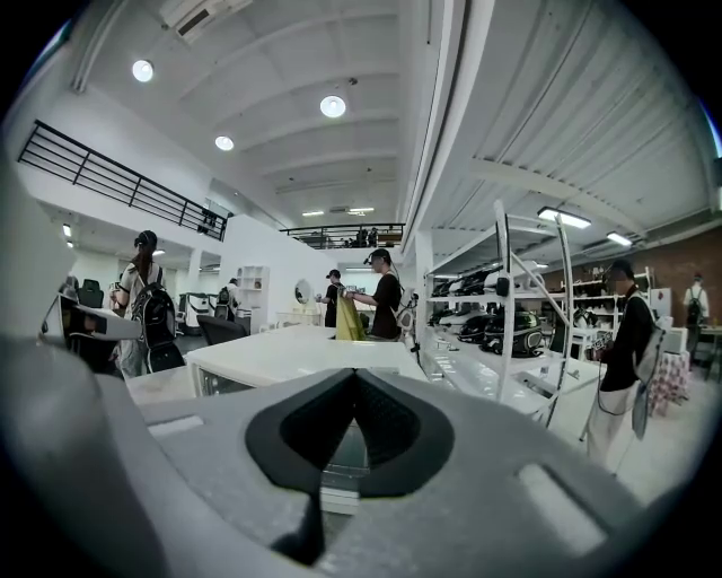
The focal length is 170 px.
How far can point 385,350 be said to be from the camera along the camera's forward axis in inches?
14.35

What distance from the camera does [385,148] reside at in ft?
14.036

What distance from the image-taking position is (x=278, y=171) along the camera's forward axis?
4.951 m

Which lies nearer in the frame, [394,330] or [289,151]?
[394,330]

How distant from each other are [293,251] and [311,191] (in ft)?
11.578

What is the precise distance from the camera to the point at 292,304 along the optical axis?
3.878 m

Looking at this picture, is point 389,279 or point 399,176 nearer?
point 389,279

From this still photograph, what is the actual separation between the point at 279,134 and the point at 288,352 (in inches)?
221.82

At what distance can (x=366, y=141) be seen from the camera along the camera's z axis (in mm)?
4040

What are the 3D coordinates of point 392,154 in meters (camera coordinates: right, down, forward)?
(1.096, -4.049, 4.495)

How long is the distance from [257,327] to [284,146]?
16.916 ft

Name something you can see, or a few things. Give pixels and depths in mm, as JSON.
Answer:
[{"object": "white table", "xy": [288, 353], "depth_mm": 305}]

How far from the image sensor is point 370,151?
4.423 meters

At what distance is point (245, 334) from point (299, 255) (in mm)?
3531

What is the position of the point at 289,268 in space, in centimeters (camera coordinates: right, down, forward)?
(-166.0, -39.0, 401.0)

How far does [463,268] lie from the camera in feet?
6.664

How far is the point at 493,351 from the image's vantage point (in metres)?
0.957

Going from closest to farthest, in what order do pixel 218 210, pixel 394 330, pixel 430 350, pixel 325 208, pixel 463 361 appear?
pixel 394 330 → pixel 463 361 → pixel 430 350 → pixel 218 210 → pixel 325 208
